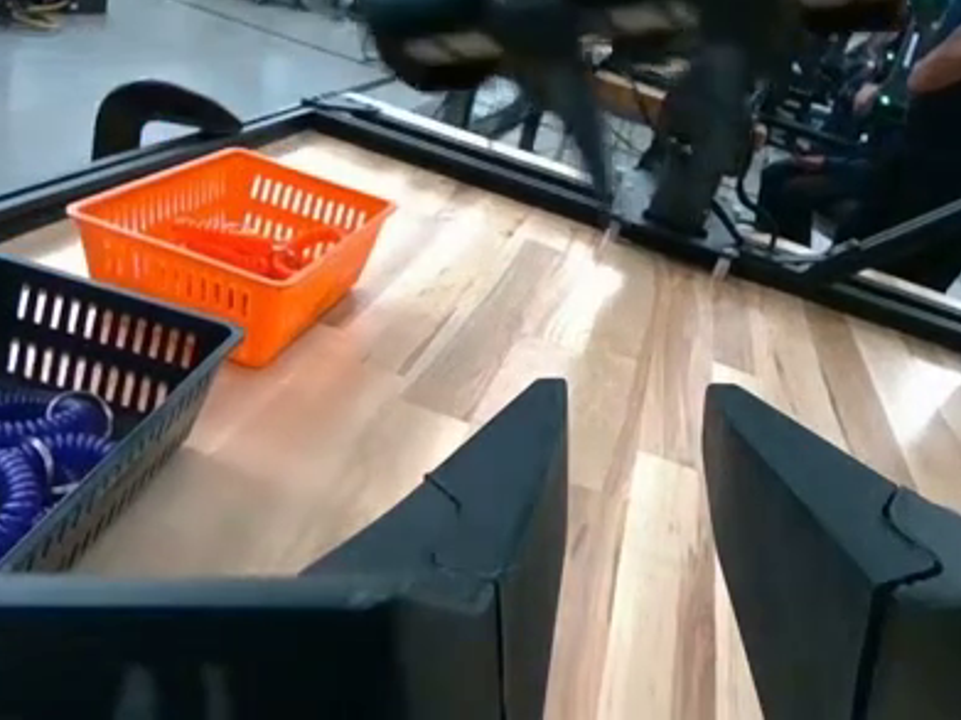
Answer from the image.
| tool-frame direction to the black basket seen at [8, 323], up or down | down |
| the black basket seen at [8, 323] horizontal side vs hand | left |
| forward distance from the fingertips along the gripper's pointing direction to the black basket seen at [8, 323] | 208 millimetres |
